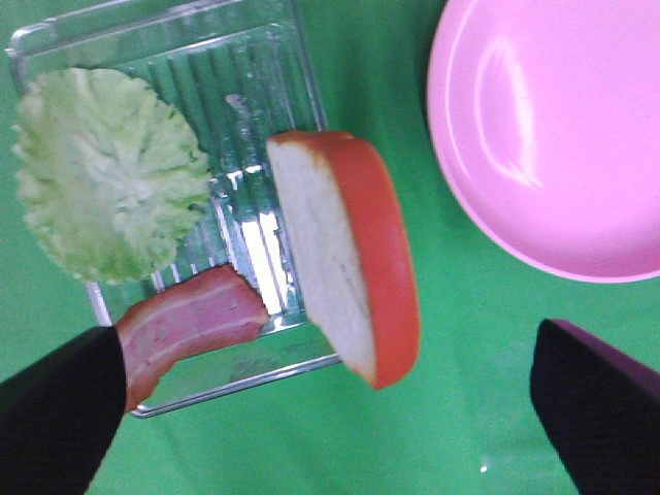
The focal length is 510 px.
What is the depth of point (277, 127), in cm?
29.1
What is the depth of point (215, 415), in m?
0.32
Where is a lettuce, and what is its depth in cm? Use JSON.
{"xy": [113, 175], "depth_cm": 27.9}
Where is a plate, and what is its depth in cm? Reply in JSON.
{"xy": [543, 88], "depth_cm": 29.1}
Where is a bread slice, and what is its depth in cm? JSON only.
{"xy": [335, 190], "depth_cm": 17.3}
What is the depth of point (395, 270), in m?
0.17
